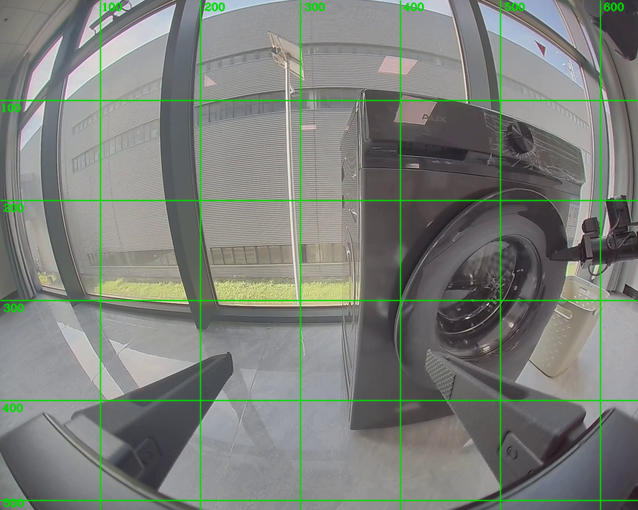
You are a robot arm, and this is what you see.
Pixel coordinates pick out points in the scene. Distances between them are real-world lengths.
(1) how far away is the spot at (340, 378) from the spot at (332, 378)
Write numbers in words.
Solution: Three centimetres.
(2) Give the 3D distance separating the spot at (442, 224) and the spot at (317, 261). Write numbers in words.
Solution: Seventy-five centimetres.
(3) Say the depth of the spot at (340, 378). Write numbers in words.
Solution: Seventy-two centimetres.
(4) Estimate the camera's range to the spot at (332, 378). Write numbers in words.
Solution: Seventy-two centimetres.
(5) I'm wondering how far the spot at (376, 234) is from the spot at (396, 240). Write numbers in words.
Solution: Four centimetres.
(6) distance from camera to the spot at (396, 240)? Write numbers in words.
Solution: Thirty-one centimetres.
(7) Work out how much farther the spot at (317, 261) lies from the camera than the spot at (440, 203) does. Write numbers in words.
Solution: Seventy-three centimetres.
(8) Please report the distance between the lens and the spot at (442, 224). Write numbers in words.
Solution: Thirty centimetres.
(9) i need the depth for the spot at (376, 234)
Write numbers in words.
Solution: Thirty-one centimetres.
